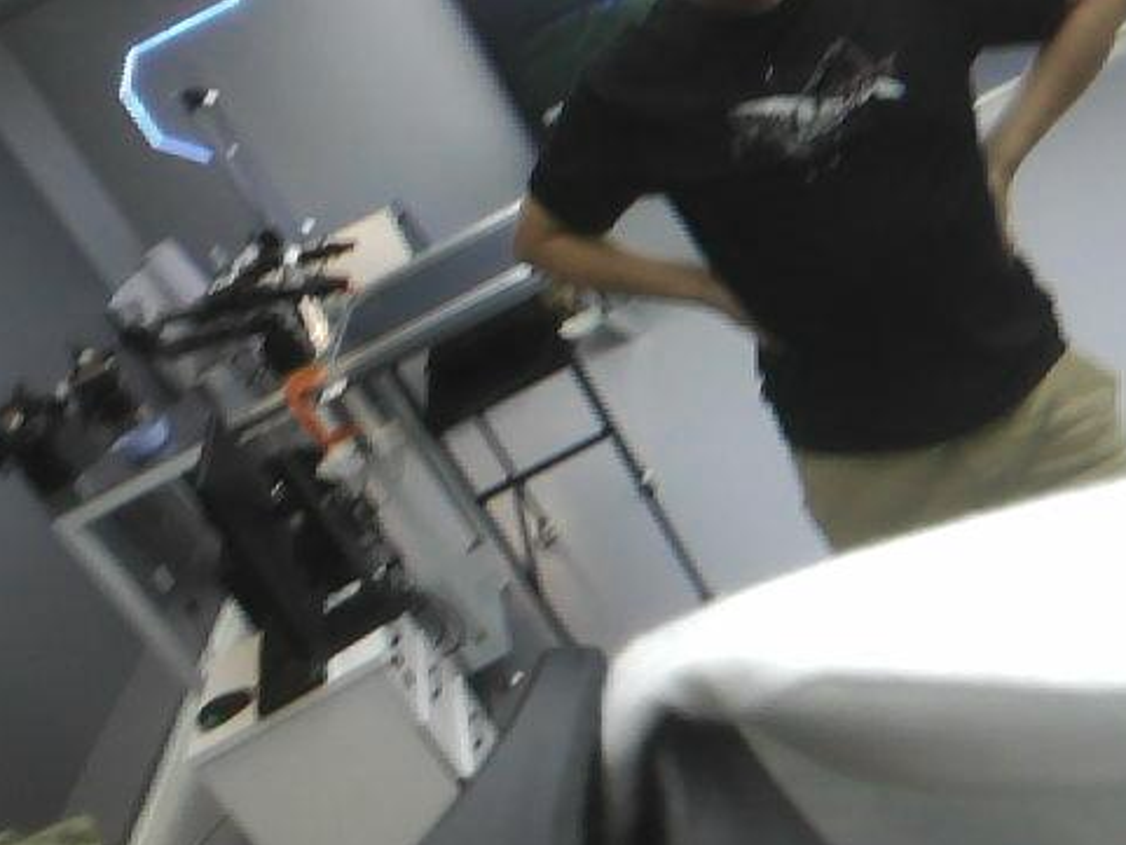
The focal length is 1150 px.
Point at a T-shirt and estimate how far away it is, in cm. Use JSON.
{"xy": [806, 129], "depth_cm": 114.1}
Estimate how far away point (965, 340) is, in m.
1.295
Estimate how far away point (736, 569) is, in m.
3.065
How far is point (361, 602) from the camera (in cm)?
239.3
